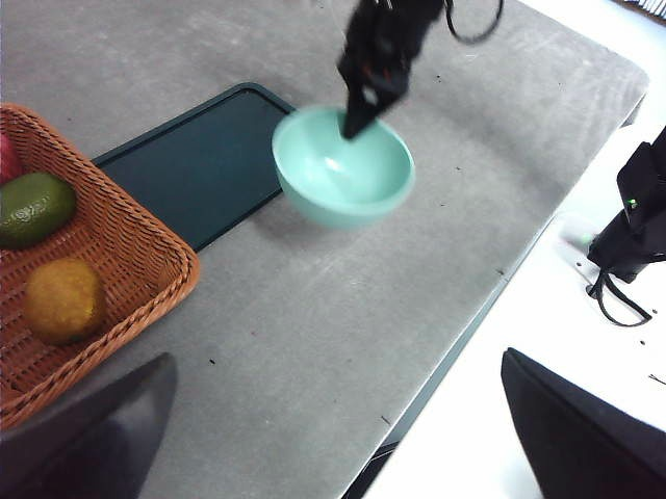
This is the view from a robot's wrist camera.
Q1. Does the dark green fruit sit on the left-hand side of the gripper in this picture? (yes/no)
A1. yes

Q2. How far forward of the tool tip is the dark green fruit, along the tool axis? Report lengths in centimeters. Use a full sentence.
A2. The dark green fruit lies ahead of the gripper tips, along the gripper axis, by 29.0 centimetres.

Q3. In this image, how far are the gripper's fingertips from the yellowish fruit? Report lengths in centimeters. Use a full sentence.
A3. The Euclidean distance from the gripper fingertips to the yellowish fruit is 32.3 centimetres.

